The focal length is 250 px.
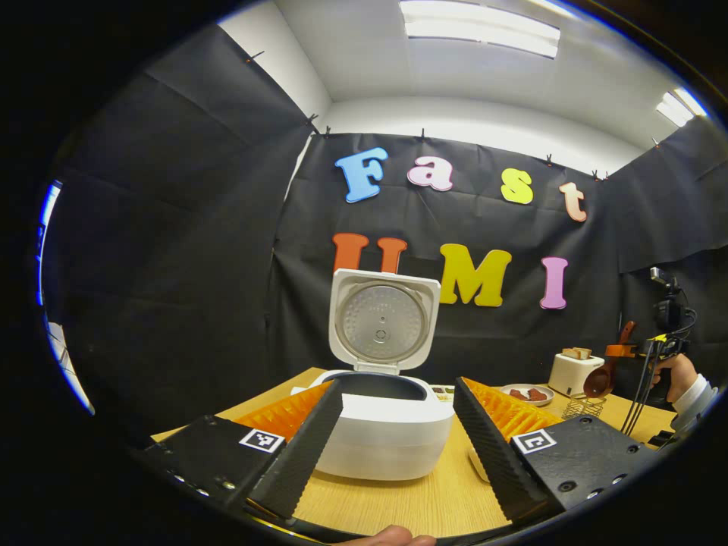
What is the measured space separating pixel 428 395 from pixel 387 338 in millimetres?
189

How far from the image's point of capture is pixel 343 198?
1.042 m

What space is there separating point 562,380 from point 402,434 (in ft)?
2.324

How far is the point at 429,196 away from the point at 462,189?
0.160 metres

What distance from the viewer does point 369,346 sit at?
1.736 feet

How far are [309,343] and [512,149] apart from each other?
1553 millimetres

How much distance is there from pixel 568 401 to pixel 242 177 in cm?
143.3

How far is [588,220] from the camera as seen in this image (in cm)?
80.2

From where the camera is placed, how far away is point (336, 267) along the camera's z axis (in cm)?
99.2

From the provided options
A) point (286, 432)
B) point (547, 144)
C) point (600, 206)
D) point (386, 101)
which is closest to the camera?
point (286, 432)

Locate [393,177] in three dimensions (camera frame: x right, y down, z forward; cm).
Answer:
(11.9, -50.1, 103.1)

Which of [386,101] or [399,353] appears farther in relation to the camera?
[386,101]

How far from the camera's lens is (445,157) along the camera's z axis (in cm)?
101.6

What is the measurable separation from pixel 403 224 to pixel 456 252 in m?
0.263

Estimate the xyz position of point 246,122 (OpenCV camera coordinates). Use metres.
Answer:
(-0.498, -0.652, 0.687)

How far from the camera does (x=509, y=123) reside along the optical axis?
110.2cm

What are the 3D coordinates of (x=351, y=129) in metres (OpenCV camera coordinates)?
(-0.138, -1.121, 1.408)

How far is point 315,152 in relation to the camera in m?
1.098

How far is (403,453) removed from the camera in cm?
21.8

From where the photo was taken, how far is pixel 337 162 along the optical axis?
1076 mm

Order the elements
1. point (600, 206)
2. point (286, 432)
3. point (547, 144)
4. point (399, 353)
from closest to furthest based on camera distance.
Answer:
point (286, 432)
point (399, 353)
point (600, 206)
point (547, 144)

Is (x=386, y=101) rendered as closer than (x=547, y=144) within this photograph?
No
